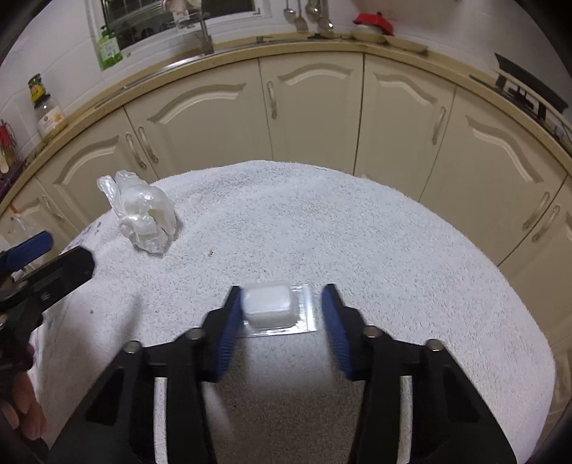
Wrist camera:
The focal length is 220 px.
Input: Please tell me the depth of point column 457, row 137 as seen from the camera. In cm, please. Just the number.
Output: 41.7
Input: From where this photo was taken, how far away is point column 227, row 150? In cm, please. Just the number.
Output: 65.5
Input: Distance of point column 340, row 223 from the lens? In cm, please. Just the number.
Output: 13.9
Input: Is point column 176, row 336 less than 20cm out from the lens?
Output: Yes.
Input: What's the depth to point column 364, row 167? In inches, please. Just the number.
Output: 35.5
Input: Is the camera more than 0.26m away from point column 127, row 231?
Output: No.
